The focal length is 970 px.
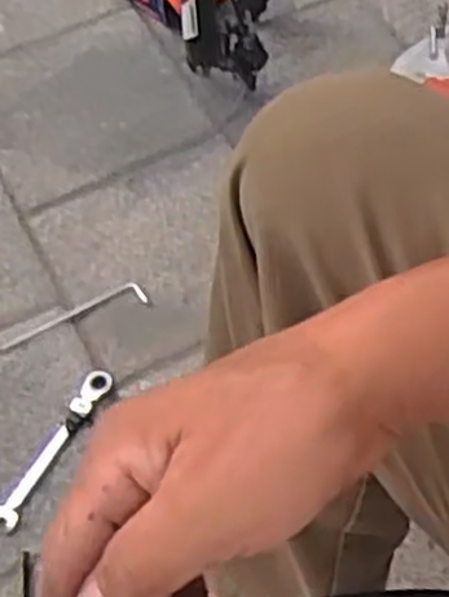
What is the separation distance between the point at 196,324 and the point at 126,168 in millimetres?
215

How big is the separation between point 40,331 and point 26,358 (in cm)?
3.1

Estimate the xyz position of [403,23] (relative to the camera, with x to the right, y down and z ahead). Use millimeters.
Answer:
(215, -328, 1165)

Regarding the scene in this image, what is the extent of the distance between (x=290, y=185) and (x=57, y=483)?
0.556 m

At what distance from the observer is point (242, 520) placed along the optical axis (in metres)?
0.301

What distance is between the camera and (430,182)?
1.325 ft

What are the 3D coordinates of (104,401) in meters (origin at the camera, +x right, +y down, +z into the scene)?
(-0.114, 0.099, 0.930)

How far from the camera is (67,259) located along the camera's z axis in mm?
1035

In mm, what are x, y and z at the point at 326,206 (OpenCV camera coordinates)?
(44, -39, 410)

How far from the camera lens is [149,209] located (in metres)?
1.044

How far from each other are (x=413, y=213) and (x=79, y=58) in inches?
33.94

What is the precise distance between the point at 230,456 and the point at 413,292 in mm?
81

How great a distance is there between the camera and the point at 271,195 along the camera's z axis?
422 mm

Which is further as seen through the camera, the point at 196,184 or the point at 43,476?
the point at 196,184

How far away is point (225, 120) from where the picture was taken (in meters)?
1.102

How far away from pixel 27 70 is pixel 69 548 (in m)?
0.937

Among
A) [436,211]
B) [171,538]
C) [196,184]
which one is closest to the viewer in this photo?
[171,538]

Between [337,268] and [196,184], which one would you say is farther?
[196,184]

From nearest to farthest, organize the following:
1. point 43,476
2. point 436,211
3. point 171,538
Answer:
1. point 171,538
2. point 436,211
3. point 43,476

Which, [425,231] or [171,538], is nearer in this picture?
[171,538]

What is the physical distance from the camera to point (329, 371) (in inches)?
12.09

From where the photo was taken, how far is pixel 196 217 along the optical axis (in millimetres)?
1022

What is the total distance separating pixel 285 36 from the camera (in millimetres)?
1156
